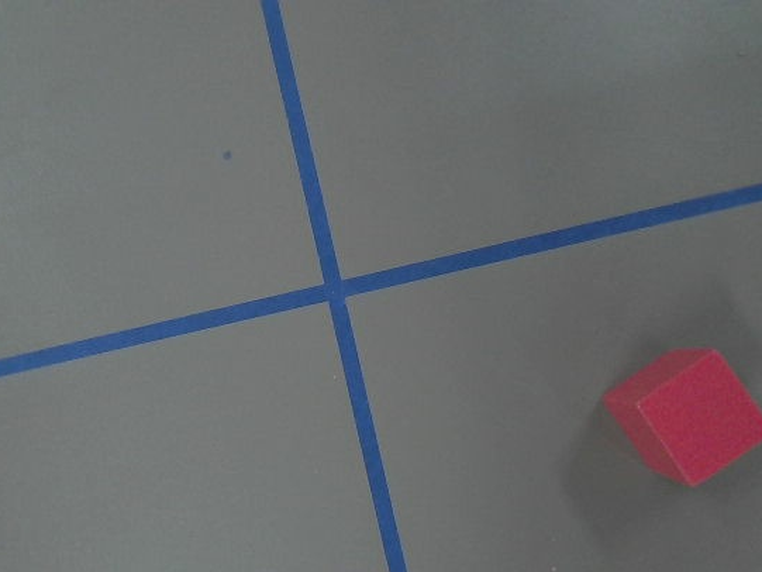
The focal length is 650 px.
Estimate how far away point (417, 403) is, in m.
0.38
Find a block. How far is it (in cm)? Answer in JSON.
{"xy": [685, 409], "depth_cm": 32.5}
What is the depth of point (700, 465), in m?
0.32
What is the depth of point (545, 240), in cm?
37.9
